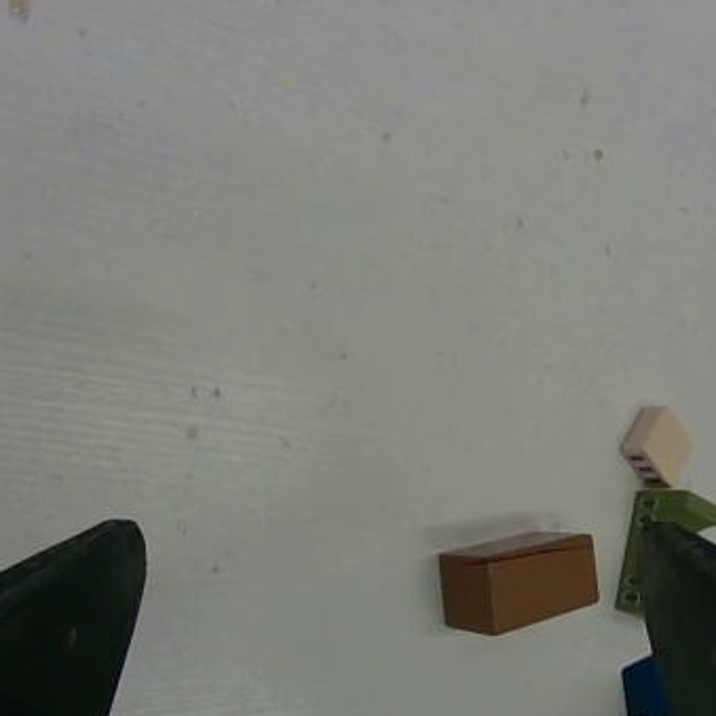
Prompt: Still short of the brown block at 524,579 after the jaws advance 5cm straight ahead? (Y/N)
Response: Y.

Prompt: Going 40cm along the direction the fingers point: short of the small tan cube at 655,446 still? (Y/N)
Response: N.

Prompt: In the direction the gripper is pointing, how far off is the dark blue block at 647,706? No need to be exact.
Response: 8cm.

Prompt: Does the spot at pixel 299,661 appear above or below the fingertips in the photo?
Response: Below.

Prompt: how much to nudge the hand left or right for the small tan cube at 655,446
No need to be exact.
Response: Right: 12cm.

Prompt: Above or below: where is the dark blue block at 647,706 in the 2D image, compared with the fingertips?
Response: Below.

